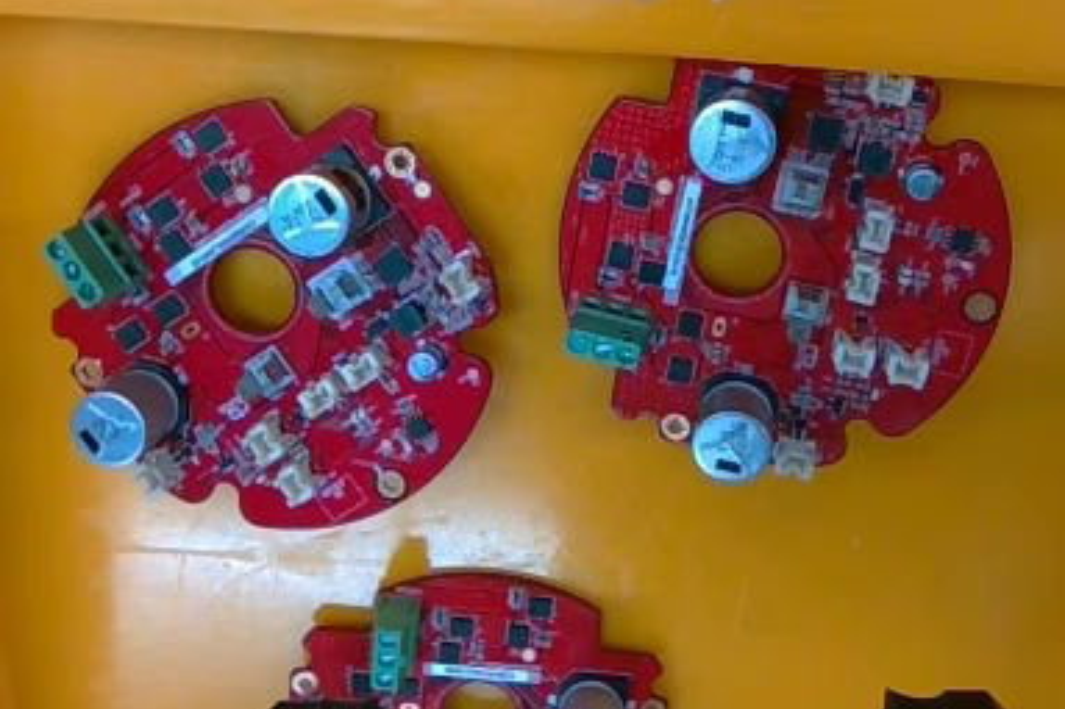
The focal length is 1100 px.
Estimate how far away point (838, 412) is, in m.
0.229
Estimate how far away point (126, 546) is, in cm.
25.6
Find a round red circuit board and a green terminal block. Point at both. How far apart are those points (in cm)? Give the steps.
Round red circuit board: at (891, 271), depth: about 21.9 cm
Green terminal block: at (95, 262), depth: about 21.6 cm
Gap across the image: about 15.8 cm
Depth gap = 21.9 - 21.6 = 0.3 cm
Total distance = sqrt(gap across the image^2 + depth gap^2) = sqrt(15.8^2 + 0.3^2) = 15.8 cm
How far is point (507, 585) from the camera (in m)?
0.257
